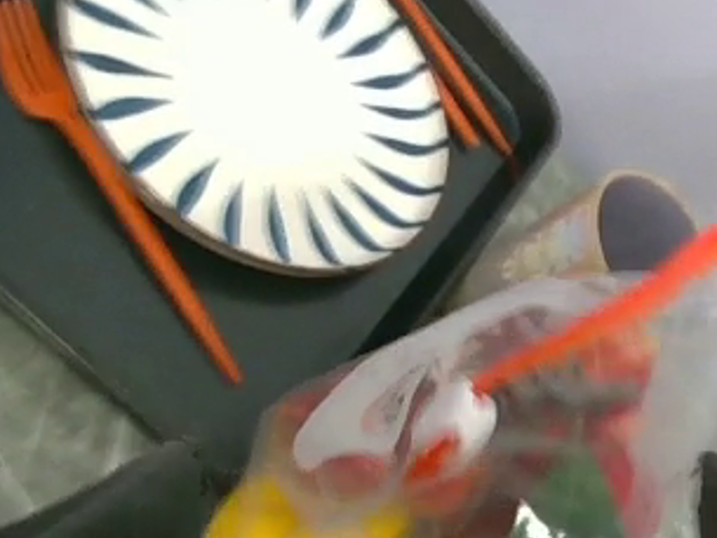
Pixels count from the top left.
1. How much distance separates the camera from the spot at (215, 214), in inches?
16.6
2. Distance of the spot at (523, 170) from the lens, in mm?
555
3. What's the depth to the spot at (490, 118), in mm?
555
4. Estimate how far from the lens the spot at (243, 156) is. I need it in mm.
447
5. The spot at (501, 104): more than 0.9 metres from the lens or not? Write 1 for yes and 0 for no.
0
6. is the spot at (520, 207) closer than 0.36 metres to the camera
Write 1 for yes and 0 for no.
0
